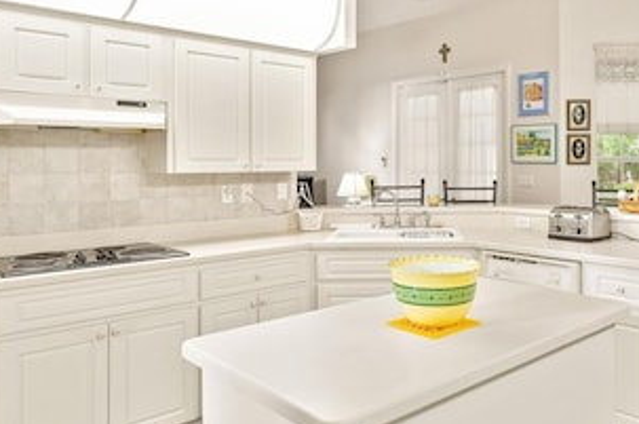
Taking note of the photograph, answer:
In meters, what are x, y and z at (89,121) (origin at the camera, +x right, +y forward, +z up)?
(-1.07, 3.08, 0.45)

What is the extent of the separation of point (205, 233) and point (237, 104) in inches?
31.4

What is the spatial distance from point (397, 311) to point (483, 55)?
4.35 metres

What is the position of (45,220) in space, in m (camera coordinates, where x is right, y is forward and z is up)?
(-1.33, 3.28, -0.02)

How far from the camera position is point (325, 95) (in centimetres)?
786

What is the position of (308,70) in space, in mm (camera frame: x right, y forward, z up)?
(-46, 3865, 923)

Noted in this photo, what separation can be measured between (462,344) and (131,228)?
246cm

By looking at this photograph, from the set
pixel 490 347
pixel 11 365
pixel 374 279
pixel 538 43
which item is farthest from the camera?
pixel 538 43

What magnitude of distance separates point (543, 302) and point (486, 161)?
4.04 metres

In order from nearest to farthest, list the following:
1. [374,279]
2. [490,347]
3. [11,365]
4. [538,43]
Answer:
[490,347]
[11,365]
[374,279]
[538,43]

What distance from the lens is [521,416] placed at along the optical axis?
1.48 m

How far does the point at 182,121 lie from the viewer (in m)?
3.43

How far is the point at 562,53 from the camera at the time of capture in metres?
4.81

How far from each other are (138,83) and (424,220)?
6.23 ft

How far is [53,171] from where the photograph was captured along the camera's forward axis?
3291mm

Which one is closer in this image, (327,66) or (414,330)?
(414,330)

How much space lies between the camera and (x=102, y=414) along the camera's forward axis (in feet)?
9.43

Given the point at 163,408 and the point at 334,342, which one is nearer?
the point at 334,342

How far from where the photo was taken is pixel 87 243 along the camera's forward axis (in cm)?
339

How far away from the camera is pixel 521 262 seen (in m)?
3.12

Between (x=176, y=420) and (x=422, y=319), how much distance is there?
190 cm

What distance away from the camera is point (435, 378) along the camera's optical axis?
4.23 feet
